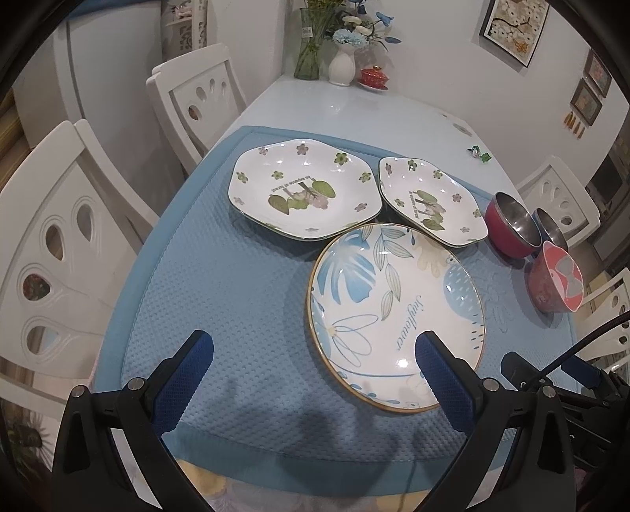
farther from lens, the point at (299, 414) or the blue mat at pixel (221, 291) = the blue mat at pixel (221, 291)
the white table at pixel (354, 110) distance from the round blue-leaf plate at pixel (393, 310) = 54.2 centimetres
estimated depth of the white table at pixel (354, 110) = 53.6 centimetres
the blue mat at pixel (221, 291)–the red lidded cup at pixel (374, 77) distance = 84.2 centimetres
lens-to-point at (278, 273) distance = 24.5 centimetres
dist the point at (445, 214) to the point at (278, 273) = 27.0 centimetres
